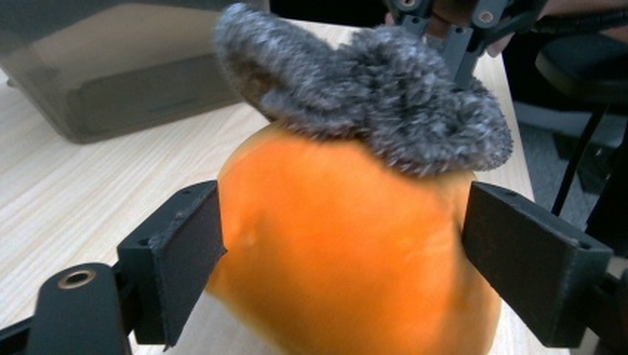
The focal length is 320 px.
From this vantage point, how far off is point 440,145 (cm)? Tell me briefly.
The distance from the camera to point 440,145 is 10.3 centimetres.

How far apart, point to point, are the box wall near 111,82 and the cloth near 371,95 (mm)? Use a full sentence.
From the box wall near 111,82 to the cloth near 371,95 it is 237 millimetres.

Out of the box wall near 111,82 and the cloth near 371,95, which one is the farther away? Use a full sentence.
Of the box wall near 111,82 and the cloth near 371,95, the one farther from the camera is the box wall.

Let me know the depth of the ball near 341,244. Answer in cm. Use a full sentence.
The estimated depth of the ball near 341,244 from the camera is 10.2 centimetres.

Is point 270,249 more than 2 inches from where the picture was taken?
yes

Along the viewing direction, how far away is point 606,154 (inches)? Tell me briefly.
The depth of point 606,154 is 47.8 inches.

